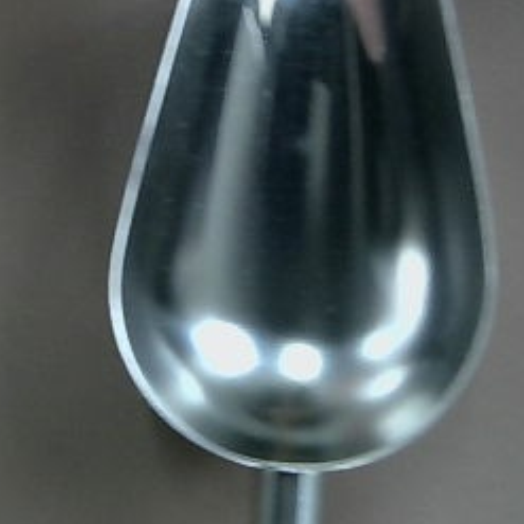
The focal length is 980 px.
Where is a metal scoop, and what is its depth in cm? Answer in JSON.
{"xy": [300, 249], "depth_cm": 25.6}
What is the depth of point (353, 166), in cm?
25.7
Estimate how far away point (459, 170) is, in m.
0.262
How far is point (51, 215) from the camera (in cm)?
30.3
